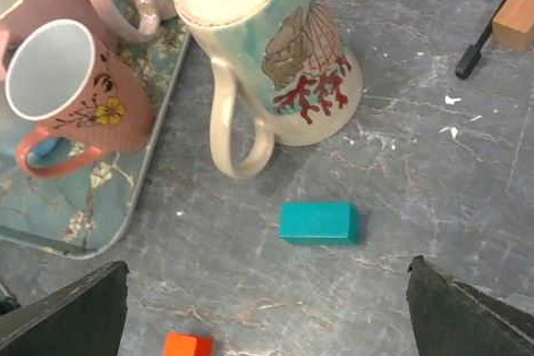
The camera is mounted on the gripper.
If a camera's view just spans the mug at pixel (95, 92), would the teal block at pixel (315, 222) at that same distance fit inside it too?
Yes
When packing a bag, which of the teal block at pixel (315, 222) or the mug is the bulkier item to fit in?
The mug
Scanning the photo from top to bottom, do you reach the teal block at pixel (315, 222) before the mug?
No
Which side of the teal block at pixel (315, 222) is the inner side, facing the mug, in the image, left or right?
Left
If this camera image were flipped horizontally twice, which side of the mug would the teal block at pixel (315, 222) be on: right or left?
Right
